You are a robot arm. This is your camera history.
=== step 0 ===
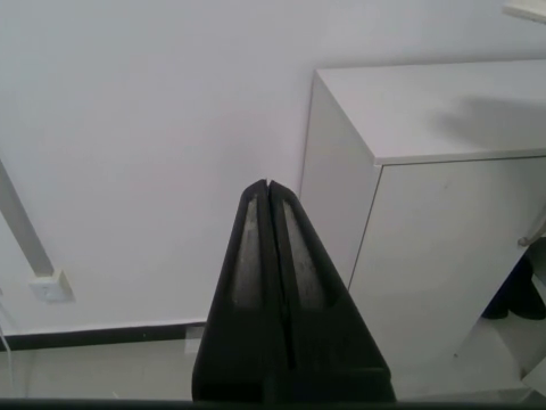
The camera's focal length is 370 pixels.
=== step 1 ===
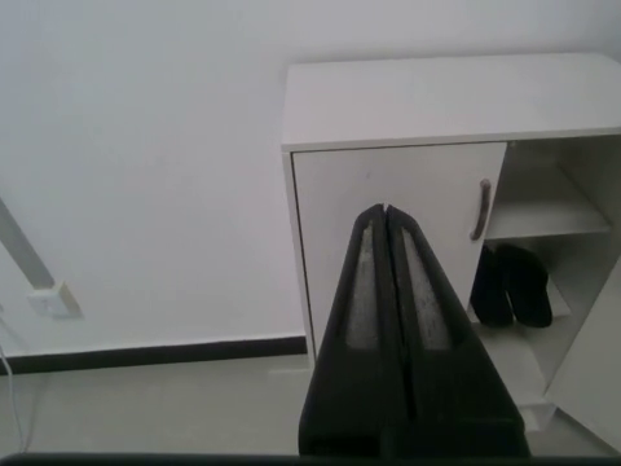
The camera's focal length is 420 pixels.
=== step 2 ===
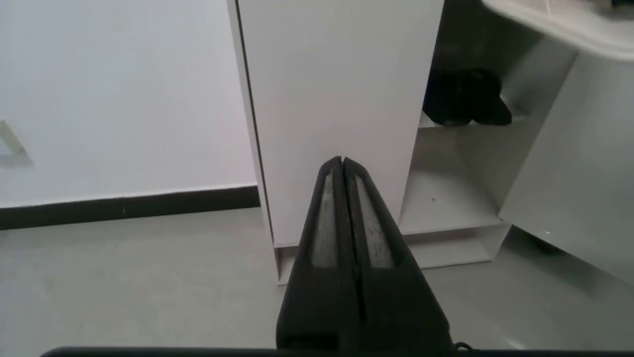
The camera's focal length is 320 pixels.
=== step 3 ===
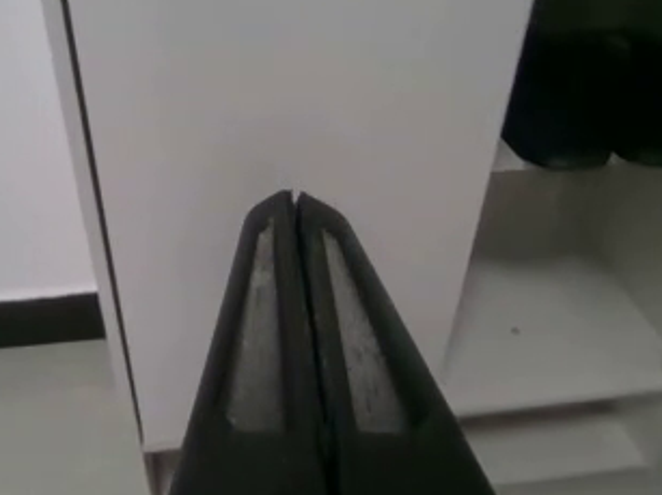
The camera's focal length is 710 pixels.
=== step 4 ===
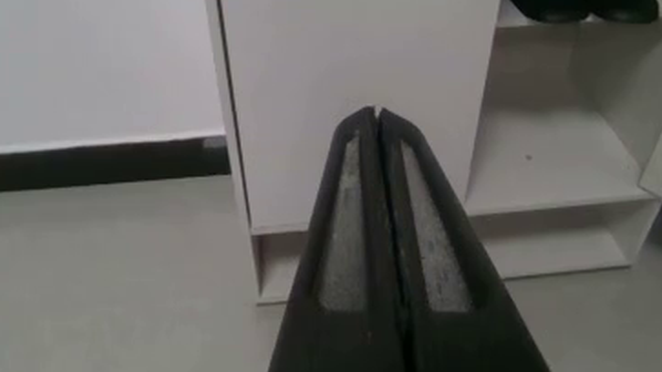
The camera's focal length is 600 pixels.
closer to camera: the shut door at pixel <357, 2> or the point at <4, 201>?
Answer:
the shut door at pixel <357, 2>
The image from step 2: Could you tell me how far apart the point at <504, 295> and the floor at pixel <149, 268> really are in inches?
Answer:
32.1 inches
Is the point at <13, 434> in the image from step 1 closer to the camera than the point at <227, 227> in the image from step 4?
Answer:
nope
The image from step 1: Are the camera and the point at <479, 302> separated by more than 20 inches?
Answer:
yep
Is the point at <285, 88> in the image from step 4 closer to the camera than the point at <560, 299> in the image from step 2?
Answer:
yep
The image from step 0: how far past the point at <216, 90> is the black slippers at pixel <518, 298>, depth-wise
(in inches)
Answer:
7.0 inches
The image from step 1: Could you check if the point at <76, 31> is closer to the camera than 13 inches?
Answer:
nope
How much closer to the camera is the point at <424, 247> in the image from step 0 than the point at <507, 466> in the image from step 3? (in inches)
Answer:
10.1 inches
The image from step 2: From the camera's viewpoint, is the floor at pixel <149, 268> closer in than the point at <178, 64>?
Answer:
nope
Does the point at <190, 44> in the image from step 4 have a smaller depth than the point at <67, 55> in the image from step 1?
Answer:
nope
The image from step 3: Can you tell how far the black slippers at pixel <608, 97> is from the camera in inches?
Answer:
23.3 inches
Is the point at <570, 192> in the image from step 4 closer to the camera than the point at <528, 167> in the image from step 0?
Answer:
nope
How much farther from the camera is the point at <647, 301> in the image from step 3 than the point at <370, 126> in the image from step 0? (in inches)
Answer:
11.1 inches
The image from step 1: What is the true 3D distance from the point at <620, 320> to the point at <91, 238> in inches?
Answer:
38.6 inches
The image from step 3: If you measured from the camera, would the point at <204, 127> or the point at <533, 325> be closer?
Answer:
the point at <204, 127>
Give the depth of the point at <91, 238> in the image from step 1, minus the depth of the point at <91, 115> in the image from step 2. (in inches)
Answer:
7.6 inches
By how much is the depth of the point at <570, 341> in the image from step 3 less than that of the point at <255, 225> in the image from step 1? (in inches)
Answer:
7.0 inches
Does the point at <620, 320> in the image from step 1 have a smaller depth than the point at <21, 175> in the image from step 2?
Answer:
yep
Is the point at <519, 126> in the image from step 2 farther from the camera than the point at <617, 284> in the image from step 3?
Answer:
nope
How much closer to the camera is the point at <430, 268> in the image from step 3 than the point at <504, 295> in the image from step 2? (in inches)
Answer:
8.7 inches
